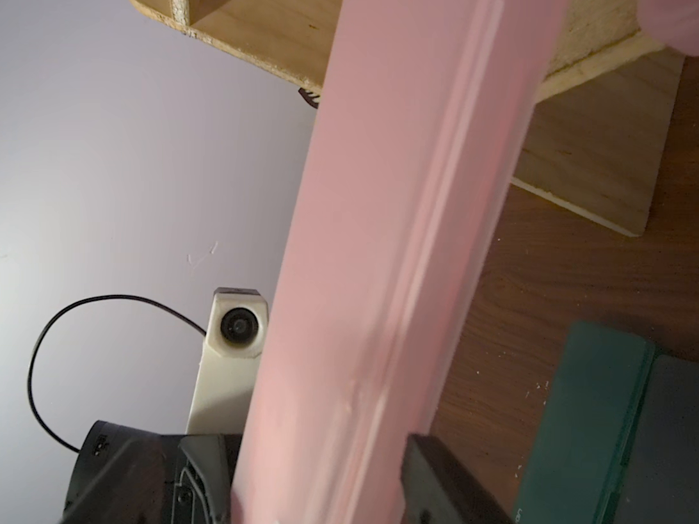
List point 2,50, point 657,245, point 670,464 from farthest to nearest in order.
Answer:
point 2,50 > point 657,245 > point 670,464

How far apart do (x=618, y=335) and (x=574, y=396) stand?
60 millimetres

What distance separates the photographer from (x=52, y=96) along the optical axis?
0.58 m

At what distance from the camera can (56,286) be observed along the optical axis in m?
0.60

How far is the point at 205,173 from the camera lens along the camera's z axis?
0.67 m

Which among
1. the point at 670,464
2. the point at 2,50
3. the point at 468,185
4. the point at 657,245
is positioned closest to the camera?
the point at 468,185

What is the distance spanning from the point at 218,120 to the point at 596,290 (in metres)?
0.54

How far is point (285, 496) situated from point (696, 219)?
1.330ft

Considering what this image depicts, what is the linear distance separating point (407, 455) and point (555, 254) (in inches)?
18.64

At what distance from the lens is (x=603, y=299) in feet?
1.47

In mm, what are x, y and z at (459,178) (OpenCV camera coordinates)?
(19, -14, 82)

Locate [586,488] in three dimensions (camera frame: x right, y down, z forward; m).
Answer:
(0.173, 0.159, 0.386)

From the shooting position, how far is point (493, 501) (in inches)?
3.11

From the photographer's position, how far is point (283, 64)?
31.6cm

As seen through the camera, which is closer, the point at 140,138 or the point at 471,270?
the point at 471,270

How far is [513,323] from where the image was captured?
545 millimetres

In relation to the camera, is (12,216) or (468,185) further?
(12,216)

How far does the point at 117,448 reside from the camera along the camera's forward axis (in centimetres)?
27.0

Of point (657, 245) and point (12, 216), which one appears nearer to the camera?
point (657, 245)

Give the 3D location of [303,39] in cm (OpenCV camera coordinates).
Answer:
(-3.6, -16.1, 32.0)

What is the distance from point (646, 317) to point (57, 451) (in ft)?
2.48

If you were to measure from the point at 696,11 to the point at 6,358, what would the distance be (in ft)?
2.60

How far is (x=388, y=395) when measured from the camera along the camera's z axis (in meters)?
0.09
